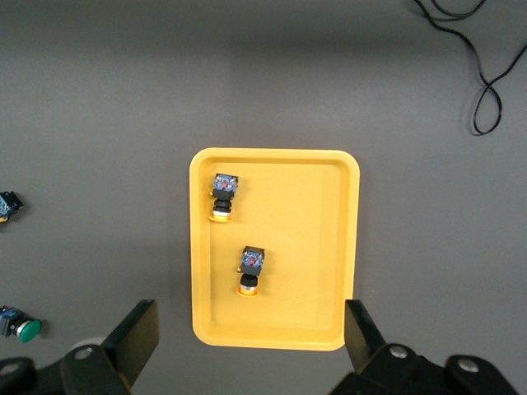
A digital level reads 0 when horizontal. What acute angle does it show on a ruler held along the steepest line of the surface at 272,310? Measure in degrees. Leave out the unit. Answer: 0
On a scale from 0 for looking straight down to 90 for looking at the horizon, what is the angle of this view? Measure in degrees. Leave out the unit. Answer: 9
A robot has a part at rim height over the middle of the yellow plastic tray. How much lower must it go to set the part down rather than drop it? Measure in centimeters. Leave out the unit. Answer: 3
